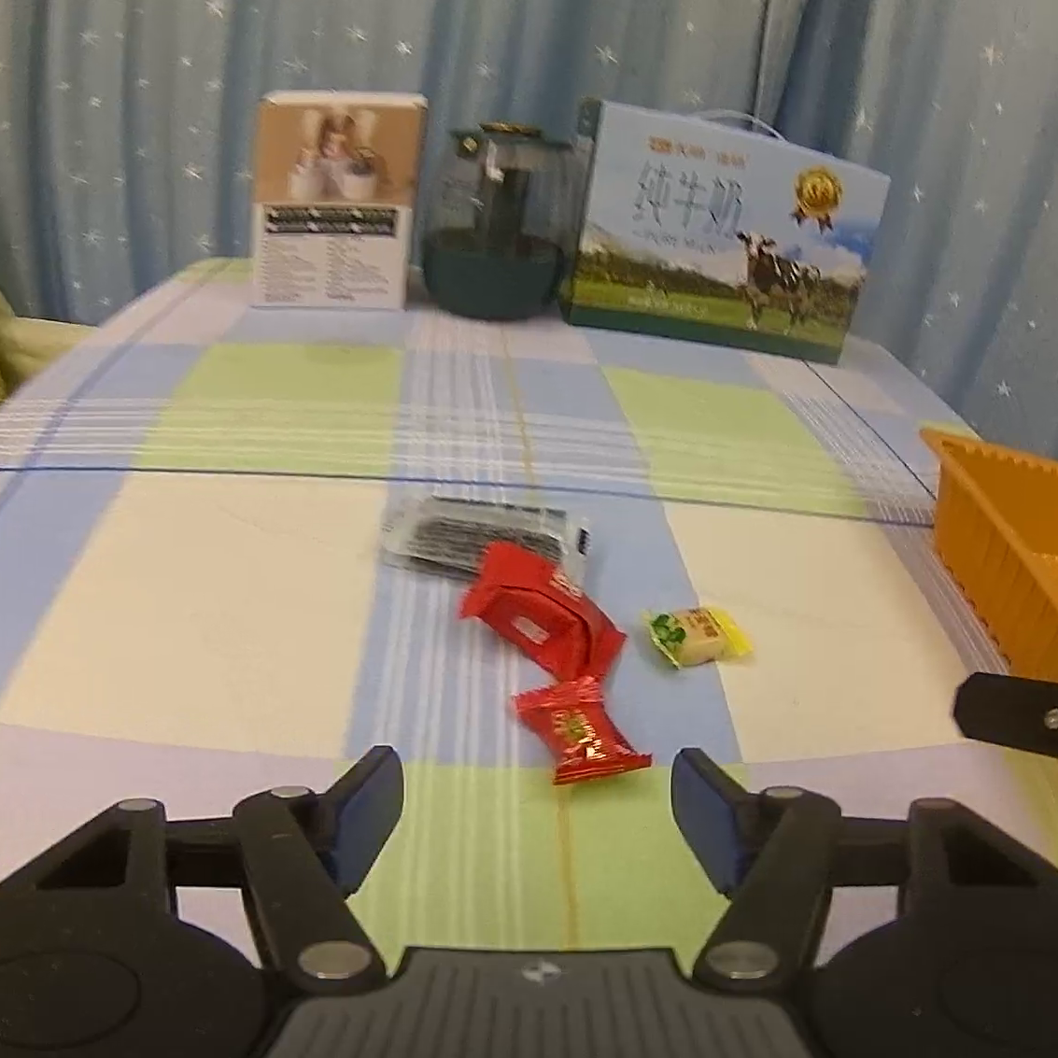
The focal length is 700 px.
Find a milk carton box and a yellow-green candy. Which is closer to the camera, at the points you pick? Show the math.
Milk carton box: at (721, 233), depth ≈ 52.8 cm
Yellow-green candy: at (696, 636), depth ≈ 28.6 cm
Comparison: 28.6 < 52.8
Closer to the camera: yellow-green candy
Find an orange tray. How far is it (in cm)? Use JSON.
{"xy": [1015, 552], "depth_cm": 28.7}
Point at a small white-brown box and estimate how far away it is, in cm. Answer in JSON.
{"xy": [334, 198], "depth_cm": 47.7}
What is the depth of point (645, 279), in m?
0.55
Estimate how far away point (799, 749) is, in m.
0.26
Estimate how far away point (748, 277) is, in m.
0.56
